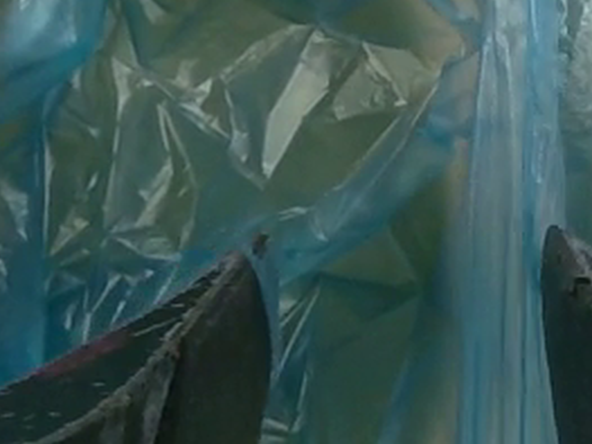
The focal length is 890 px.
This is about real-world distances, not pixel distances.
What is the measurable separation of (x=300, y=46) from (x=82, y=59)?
0.05 meters

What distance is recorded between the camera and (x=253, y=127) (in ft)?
0.73

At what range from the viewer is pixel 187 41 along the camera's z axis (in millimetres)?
224

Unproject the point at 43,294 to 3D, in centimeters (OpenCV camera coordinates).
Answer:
(-5.8, 1.6, 21.9)

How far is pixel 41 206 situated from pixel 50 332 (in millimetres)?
29

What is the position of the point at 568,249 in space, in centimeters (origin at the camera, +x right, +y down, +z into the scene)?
(4.1, 0.4, 12.9)

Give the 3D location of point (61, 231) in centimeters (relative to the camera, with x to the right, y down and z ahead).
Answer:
(-5.4, 0.2, 22.1)

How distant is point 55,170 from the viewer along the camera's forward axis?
0.22 m

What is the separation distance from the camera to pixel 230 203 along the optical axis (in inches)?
8.85

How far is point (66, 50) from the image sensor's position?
214 mm

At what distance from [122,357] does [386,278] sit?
0.438 feet

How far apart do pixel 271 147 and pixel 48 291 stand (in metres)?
0.06

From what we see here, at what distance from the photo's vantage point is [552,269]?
0.435 ft

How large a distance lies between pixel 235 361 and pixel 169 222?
4.37 inches

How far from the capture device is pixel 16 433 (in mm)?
75

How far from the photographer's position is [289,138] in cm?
22.4

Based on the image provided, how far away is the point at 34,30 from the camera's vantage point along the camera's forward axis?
209mm
